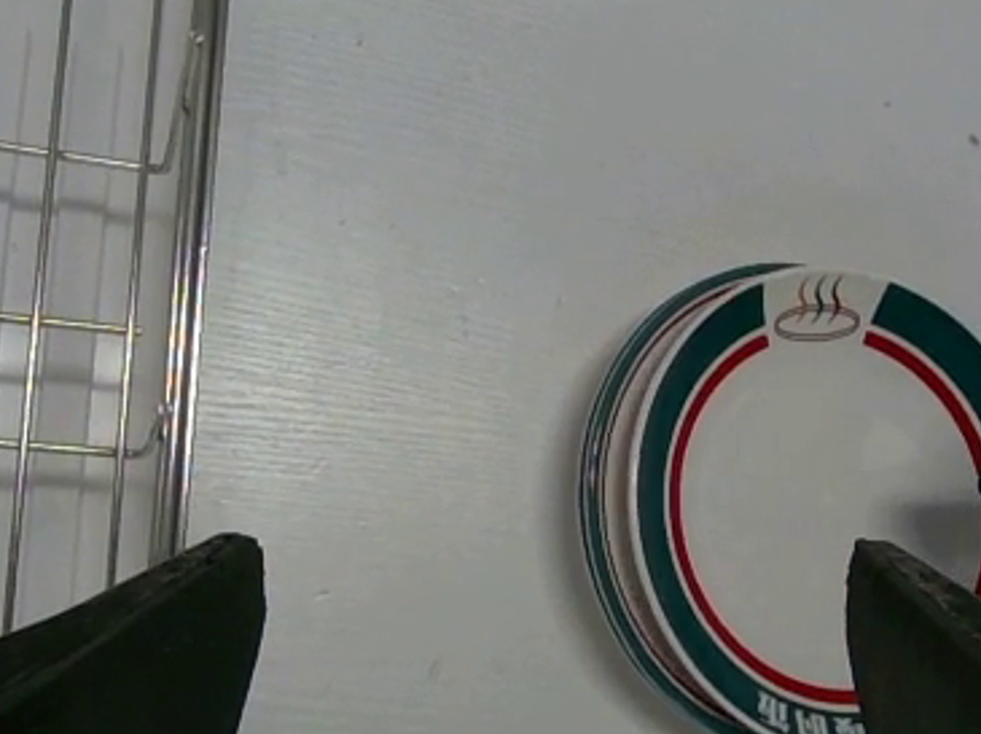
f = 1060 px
To center on the plate located at x=826, y=412, the arm must translate right.
The plate located at x=826, y=412 lies ahead of the gripper tips, along the gripper axis, by 219 mm.
